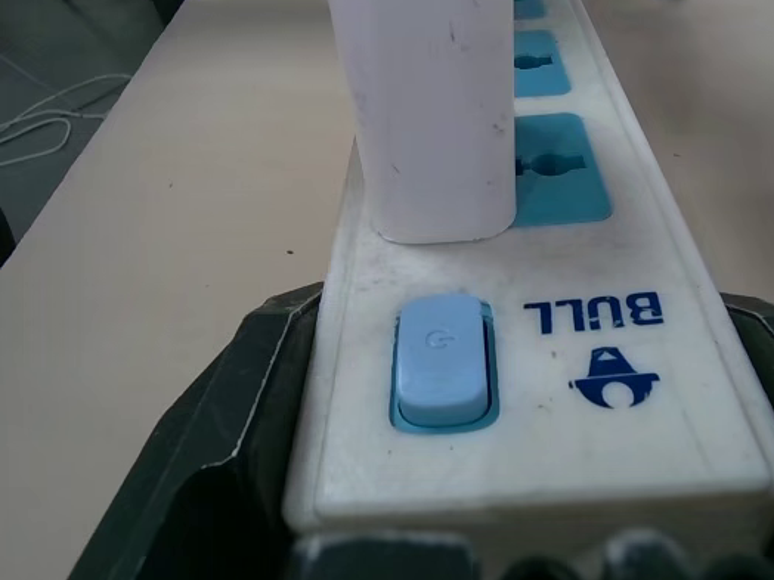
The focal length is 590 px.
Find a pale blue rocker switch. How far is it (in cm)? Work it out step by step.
Position in the image: (439, 357)
Edges: (437, 296), (443, 426)
Size in the image = √((443 − 437)² + (426 − 296)²) = 130 px
Actual size ≈ 1.6 cm
Distance = focal length × actual size ÷ size in the image = 590 × 1.6 ÷ 130 = 7.3 cm
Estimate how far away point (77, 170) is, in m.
0.179
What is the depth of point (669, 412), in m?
0.065
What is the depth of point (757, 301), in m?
0.083
